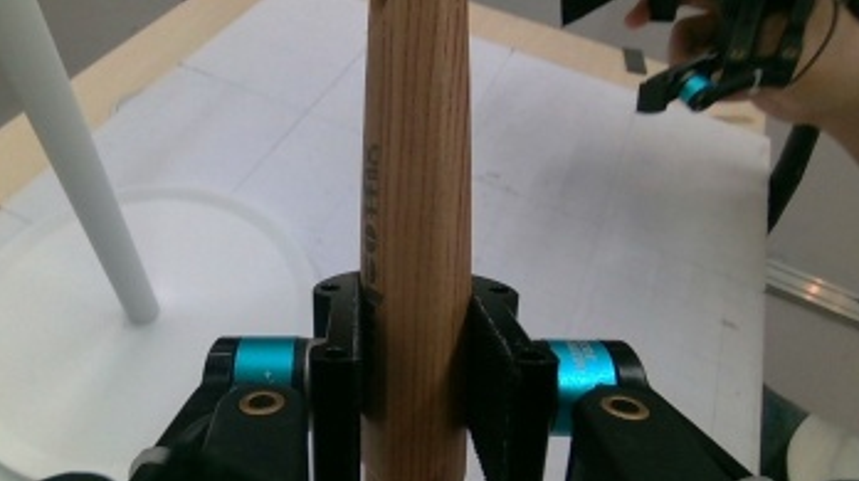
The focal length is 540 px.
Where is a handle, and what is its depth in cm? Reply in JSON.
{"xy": [415, 220], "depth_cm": 8.0}
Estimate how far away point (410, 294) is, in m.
0.079
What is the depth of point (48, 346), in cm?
29.9
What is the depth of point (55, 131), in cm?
20.5
